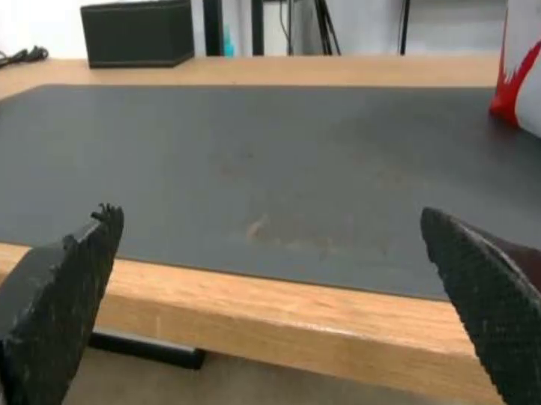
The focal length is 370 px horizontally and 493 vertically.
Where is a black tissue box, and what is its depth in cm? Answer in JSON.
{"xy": [129, 34], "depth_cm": 74.1}
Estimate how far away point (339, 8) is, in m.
2.806
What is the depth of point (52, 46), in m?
0.937
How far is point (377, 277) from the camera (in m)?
0.234
